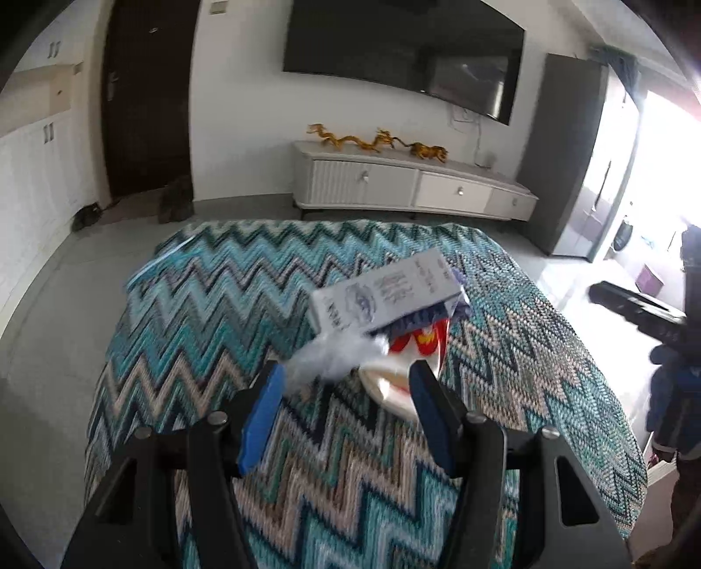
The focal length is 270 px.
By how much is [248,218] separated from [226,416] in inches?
55.93

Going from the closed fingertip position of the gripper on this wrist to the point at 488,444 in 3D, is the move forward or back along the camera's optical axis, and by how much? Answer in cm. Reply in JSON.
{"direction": "back", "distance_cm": 7.2}

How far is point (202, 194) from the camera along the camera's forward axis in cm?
134.3

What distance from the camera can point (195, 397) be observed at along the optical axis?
0.18 metres

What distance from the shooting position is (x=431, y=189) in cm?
140.4

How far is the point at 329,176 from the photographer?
1204mm

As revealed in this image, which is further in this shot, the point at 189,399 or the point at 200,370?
the point at 200,370

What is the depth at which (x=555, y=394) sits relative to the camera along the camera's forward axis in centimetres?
22.1

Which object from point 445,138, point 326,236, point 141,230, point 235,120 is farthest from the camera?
point 445,138

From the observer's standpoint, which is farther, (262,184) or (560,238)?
(560,238)

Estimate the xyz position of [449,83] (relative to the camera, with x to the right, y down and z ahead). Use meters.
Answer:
(0.628, -1.289, 1.173)

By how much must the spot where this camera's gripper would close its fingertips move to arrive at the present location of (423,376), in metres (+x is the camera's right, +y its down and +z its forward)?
(0.030, -0.003, -0.033)

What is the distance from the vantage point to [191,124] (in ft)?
3.44

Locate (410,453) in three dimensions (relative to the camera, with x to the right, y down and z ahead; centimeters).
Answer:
(4.8, 12.0, 17.4)

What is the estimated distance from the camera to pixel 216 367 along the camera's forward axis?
0.20 metres

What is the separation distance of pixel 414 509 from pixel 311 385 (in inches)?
5.07

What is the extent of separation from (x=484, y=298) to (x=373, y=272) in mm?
186

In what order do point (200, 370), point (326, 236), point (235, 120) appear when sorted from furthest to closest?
point (235, 120) > point (326, 236) > point (200, 370)

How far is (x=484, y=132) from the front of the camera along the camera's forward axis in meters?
1.49

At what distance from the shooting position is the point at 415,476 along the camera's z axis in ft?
0.52

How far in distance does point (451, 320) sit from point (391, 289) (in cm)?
9.1

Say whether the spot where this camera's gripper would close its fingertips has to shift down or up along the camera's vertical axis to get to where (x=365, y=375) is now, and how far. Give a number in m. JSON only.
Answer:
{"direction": "down", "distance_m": 0.027}

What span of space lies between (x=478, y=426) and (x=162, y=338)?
259 mm

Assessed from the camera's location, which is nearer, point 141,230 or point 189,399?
point 189,399

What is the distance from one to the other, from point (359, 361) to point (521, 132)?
7.762ft

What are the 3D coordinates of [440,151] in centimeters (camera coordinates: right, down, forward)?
(57.6, -87.8, 140.7)

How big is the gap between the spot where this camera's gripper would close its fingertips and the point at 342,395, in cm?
8.9
